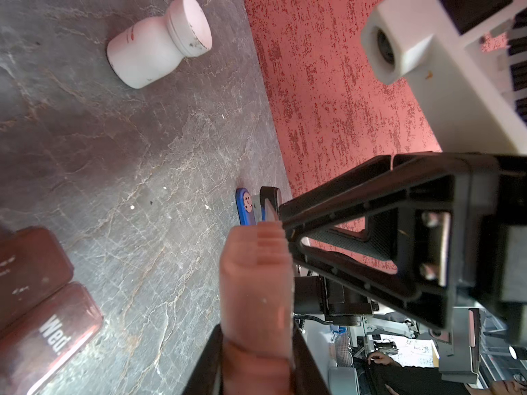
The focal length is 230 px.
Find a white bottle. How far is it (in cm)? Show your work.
Position in the image: (146, 52)
Edges: (113, 69), (205, 17)
Size in pixels = sqrt((205 - 113)^2 + (69 - 17)^2) = 106 px
Real size ≈ 7.7 cm
Depth = focal length * real size / size in pixels = 230 * 7.7 / 106 = 16.7 cm
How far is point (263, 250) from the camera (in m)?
0.070
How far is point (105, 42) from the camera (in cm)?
17.4
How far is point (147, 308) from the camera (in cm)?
17.1
